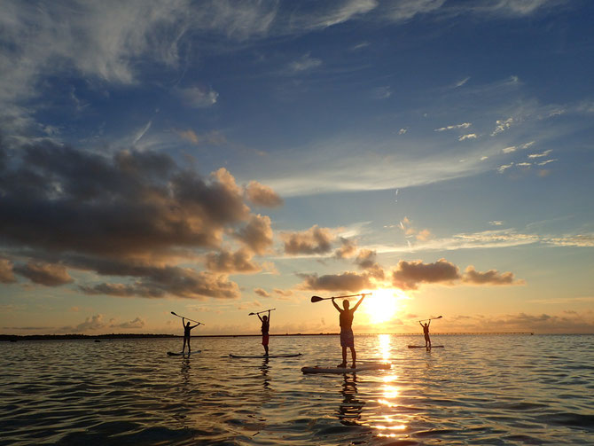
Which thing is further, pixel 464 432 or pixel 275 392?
pixel 275 392

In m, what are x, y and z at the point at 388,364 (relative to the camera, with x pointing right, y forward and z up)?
(5.30, 23.17, -8.19)

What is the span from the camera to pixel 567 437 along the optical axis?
853 centimetres

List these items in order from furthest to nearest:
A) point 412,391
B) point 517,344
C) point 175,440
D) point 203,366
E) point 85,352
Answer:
point 517,344, point 85,352, point 203,366, point 412,391, point 175,440

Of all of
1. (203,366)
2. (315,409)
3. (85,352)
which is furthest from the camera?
(85,352)

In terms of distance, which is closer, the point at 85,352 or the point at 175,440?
the point at 175,440

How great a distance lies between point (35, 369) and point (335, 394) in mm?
22452

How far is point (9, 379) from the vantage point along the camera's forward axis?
20406 millimetres

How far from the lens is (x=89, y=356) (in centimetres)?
3944

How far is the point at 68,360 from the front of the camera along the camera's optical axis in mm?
34781

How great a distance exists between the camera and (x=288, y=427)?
961 centimetres

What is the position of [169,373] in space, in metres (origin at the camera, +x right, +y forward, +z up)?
(-6.97, 21.97, -8.25)

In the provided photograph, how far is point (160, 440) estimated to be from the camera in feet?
28.5

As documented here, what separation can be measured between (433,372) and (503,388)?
6182 mm

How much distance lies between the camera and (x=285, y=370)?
23594mm

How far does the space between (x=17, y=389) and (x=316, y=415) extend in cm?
1374

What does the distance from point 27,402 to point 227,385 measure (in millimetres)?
7189

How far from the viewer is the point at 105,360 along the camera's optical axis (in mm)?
33719

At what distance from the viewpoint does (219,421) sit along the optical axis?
10297 mm

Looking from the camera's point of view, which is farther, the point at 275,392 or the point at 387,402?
the point at 275,392

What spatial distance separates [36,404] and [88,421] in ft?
13.5

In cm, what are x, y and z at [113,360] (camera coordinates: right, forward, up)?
(-1533, 3359, -1151)

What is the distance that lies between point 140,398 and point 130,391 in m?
2.07
